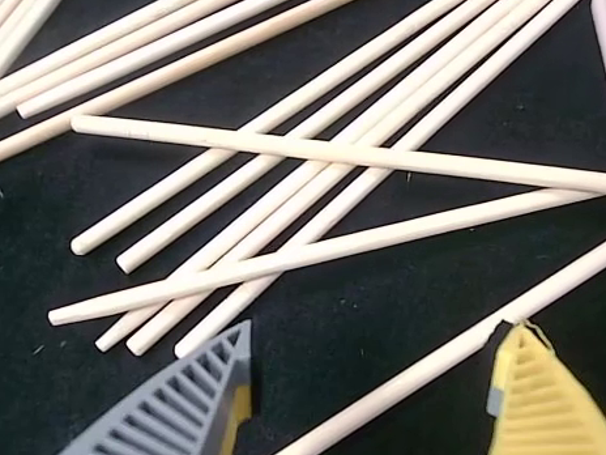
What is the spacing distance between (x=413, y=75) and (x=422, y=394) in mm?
98

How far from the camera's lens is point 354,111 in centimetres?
18.8

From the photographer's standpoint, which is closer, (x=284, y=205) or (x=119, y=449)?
(x=119, y=449)

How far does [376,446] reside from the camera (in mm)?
156

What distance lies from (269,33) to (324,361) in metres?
0.108

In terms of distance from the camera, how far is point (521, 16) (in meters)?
0.192

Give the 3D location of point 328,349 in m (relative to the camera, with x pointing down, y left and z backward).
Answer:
(0.034, -0.007, -0.164)

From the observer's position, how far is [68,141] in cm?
18.9

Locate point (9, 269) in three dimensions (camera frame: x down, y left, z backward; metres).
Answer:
(0.013, 0.088, -0.177)

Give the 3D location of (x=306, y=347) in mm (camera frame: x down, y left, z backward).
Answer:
(34, -1, -165)

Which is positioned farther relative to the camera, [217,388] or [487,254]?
[487,254]

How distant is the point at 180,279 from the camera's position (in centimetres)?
16.9

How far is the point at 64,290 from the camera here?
0.571ft

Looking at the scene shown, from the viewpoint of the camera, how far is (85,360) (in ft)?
0.550

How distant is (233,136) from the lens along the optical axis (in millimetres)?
181

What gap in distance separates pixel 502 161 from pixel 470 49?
3.9 cm

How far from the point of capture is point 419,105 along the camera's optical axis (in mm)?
185

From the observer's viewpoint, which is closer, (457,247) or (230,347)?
(230,347)

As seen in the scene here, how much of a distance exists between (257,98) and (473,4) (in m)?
0.076

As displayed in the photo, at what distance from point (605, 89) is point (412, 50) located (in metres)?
0.059

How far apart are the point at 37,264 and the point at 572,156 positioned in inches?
6.42
